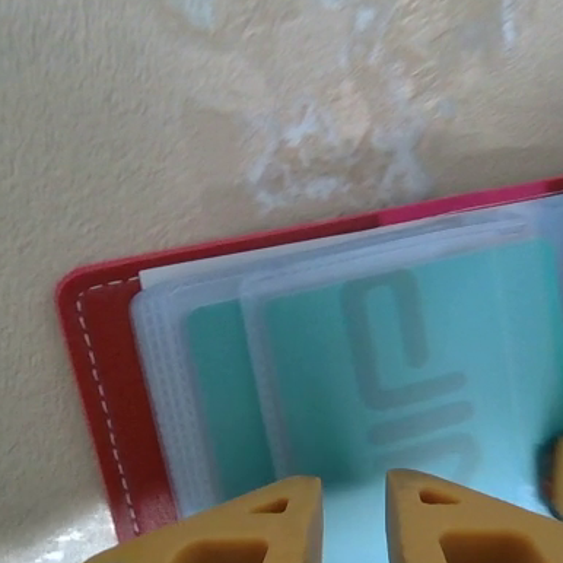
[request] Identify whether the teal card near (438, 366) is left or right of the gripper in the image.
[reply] right
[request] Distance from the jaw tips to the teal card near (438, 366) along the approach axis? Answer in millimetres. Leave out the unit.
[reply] 16
